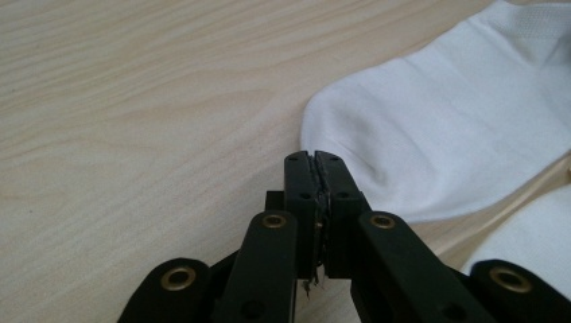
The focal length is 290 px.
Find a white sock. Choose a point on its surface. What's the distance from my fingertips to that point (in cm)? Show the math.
Where the fingertips would meet: pixel (310, 181), depth ≈ 11.4 cm
White sock: pixel (445, 123), depth ≈ 13.2 cm
Ahead = object depth − fingertip depth = 13.2 − 11.4 = 1.8 cm
Right of the fingertips ≈ 6.3 cm
Down from the fingertips ≈ -2.5 cm
Total distance = √(ahead² + right² + down²) = √(1.8² + 6.3² + (-2.5)²) = 7.0 cm
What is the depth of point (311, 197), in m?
0.076
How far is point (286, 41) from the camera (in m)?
0.152
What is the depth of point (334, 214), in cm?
7.5
